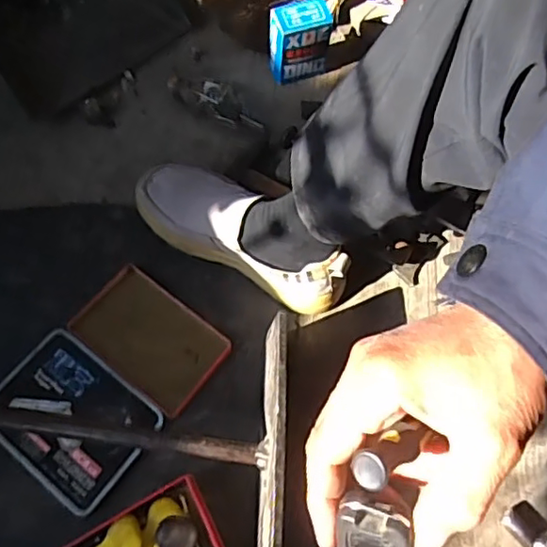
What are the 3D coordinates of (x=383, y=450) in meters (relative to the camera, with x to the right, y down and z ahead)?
(0.051, 0.079, 0.289)

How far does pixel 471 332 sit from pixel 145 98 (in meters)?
0.664

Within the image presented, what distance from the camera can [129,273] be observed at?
0.702m

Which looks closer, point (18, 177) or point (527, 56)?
point (527, 56)

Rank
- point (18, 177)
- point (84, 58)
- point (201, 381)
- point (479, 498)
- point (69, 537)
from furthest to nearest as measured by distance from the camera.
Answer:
point (84, 58) → point (18, 177) → point (201, 381) → point (69, 537) → point (479, 498)

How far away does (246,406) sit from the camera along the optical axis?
2.154ft

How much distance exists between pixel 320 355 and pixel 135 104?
1.392 ft

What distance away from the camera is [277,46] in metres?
0.766

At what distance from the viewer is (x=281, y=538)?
531 mm

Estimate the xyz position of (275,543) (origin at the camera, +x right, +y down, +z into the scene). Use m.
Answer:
(0.002, 0.217, 0.530)

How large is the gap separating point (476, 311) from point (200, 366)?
1.426 ft

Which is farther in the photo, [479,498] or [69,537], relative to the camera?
[69,537]

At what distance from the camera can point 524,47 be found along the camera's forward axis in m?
0.339

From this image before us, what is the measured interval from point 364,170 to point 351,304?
0.786 ft

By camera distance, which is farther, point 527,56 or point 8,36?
point 8,36

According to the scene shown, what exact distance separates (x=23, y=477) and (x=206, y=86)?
52.4 cm

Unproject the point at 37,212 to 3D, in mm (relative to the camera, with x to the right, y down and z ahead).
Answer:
(-288, -78, 737)

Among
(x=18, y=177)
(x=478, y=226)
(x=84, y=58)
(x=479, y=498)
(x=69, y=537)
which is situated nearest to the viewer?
(x=479, y=498)

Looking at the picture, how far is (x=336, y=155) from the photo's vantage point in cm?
54.0

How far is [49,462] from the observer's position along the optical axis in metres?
0.624

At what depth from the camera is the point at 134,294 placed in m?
0.696

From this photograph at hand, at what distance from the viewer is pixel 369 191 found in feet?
1.712

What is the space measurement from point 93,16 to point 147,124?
0.669ft
